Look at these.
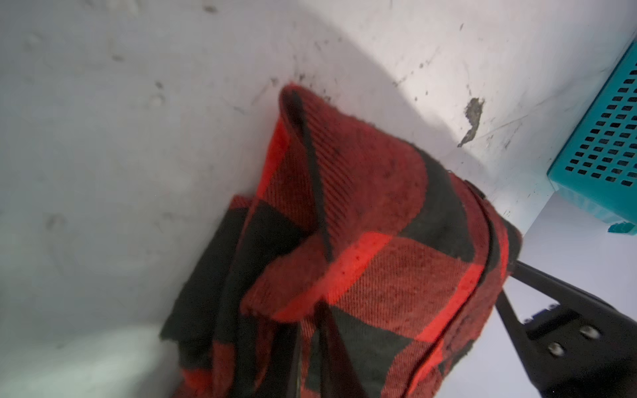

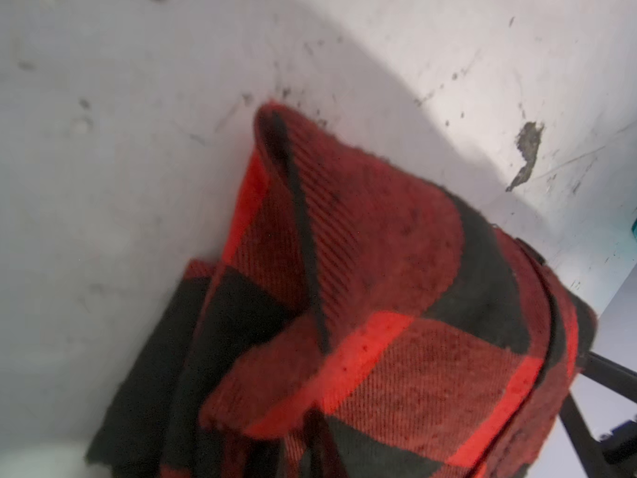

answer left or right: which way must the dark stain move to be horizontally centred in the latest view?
left
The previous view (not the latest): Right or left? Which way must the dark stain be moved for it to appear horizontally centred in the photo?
left
